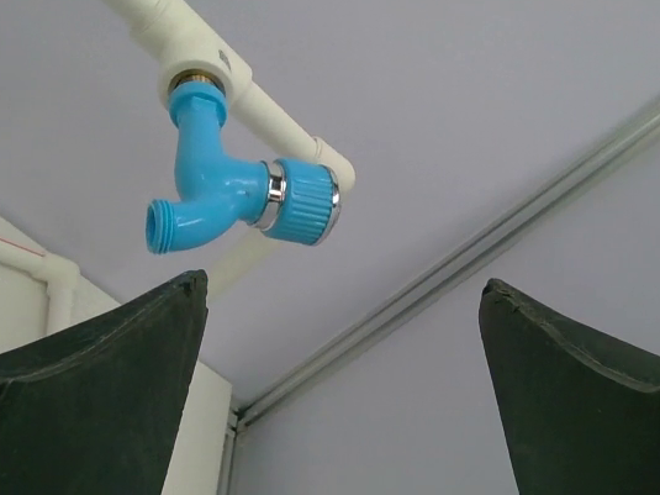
Query: Compared with the point at (x=244, y=433), is the point at (x=6, y=143) closer to the camera?
a) Yes
b) No
Result: a
Query: which one is more distant the point at (x=79, y=283) or the point at (x=72, y=89)
a) the point at (x=72, y=89)
b) the point at (x=79, y=283)
Result: b
Query: depth of the point at (x=80, y=138)
a) 569mm
b) 264mm
Result: a
Query: Give me the depth of the point at (x=633, y=66).
a) 296mm
b) 555mm
Result: b
Query: What's the depth to the point at (x=533, y=211)?
a) 291mm
b) 621mm
Result: b
Query: What's the straight distance from the point at (x=633, y=66) over to the point at (x=79, y=283)?
a) 246mm
b) 743mm
c) 428mm
Result: b
